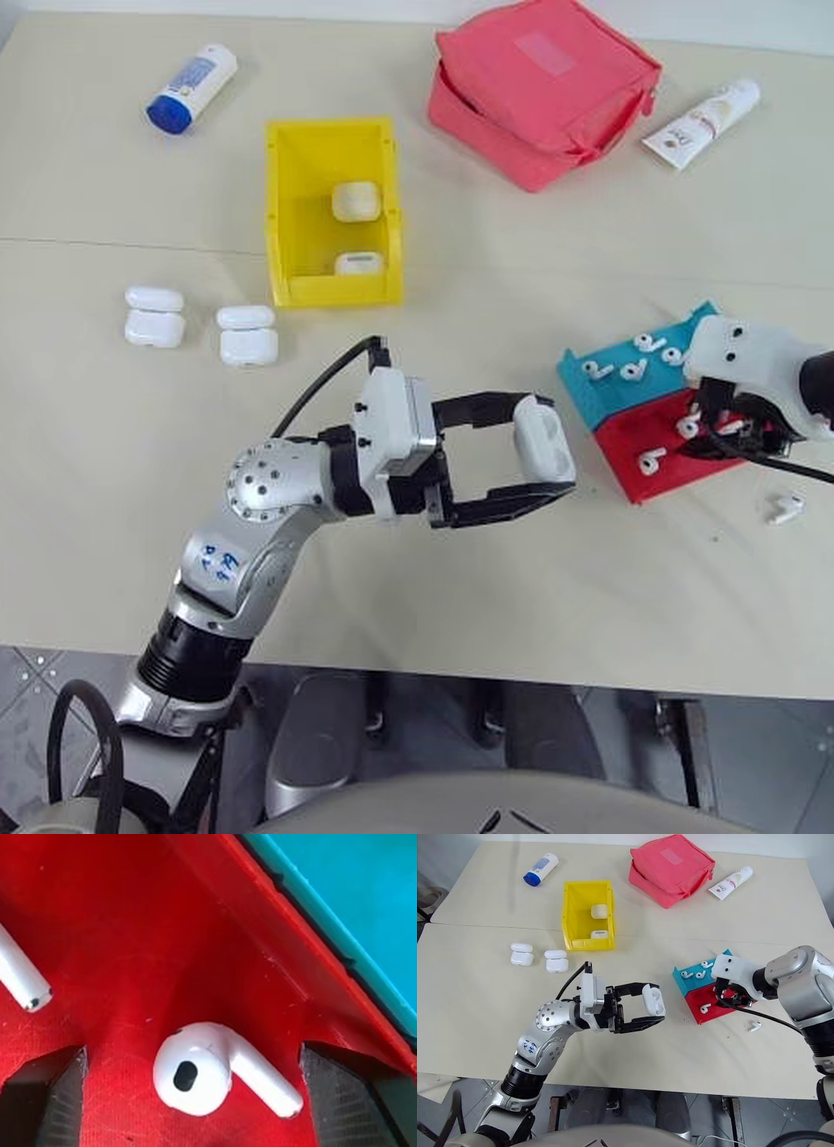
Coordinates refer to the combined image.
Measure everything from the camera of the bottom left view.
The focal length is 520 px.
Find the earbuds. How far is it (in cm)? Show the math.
Position in the image: (203, 1072)
Edge pixels: (153, 1068), (276, 1070)
Apparent span = √((276 − 153)² + (1070 − 1068)²) = 123 px
Real span ≈ 2.7 cm
Depth = focal length × real span ÷ apparent span = 520 × 2.7 ÷ 123 = 11.4 cm
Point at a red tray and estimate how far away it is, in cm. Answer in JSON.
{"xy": [85, 897], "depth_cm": 10.8}
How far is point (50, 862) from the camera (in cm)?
10.6
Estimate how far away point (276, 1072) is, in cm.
11.6
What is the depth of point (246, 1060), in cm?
11.2
